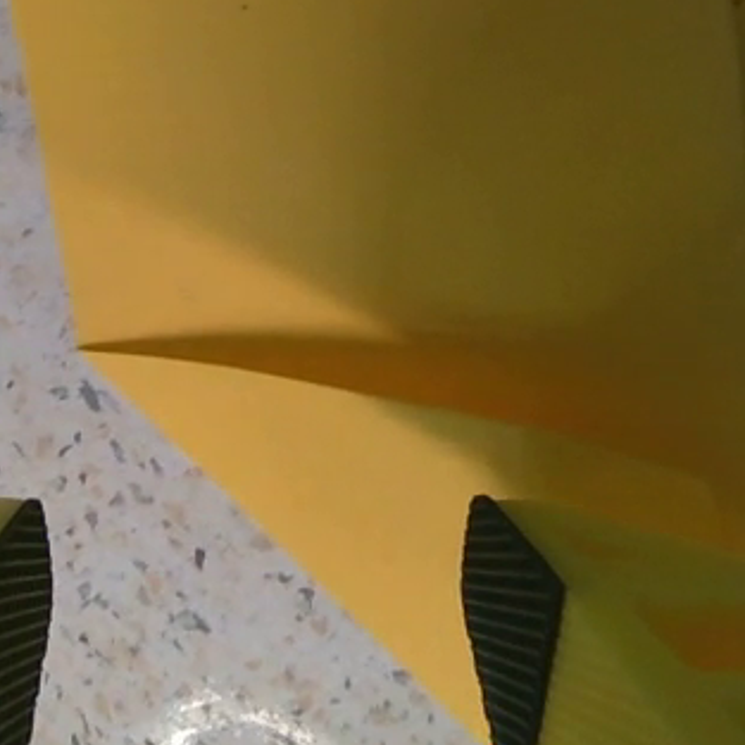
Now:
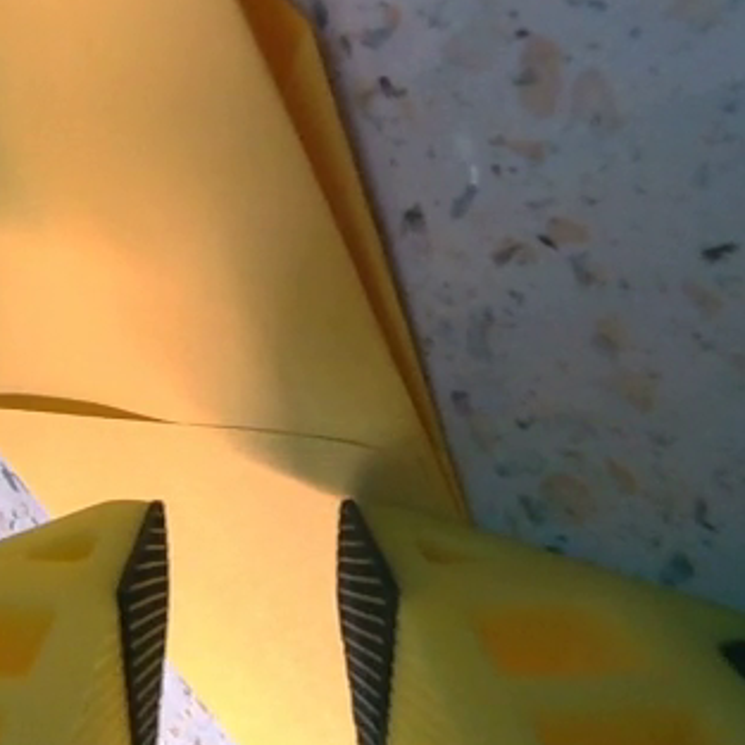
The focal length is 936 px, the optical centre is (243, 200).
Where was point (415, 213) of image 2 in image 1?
out of view
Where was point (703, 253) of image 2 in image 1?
out of view
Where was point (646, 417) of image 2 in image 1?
out of view
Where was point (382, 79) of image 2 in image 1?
out of view
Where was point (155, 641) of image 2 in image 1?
on the gripper
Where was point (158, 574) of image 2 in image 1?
on the gripper
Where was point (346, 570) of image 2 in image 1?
on the gripper
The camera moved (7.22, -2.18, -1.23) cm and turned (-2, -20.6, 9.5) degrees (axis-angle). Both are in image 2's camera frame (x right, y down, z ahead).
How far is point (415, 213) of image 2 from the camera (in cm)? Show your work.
Match in image 1: out of view, so can't triangulate
Depth ≈ 7.5 cm
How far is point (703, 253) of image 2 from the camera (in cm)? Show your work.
Match in image 1: out of view, so can't triangulate
Depth ≈ 5.9 cm
